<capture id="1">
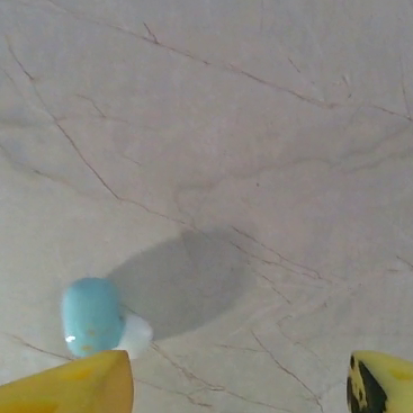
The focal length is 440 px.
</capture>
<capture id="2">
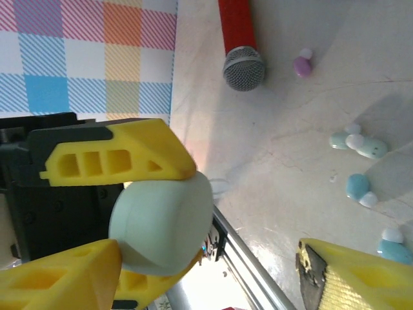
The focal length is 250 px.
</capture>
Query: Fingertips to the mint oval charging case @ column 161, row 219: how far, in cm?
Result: approx. 2.1 cm
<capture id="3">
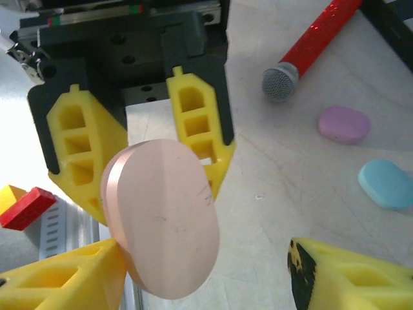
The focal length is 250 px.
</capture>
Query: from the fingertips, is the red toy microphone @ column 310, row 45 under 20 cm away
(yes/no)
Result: no
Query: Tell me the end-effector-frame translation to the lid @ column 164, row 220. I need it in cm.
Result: 1.4 cm left, 1.7 cm up, 0.3 cm back
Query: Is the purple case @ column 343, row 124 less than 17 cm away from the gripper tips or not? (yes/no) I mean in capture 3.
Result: no
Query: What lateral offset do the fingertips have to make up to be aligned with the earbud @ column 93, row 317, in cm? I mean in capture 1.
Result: 3.9 cm left
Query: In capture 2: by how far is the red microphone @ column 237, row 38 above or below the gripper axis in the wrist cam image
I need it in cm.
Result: 6.4 cm up
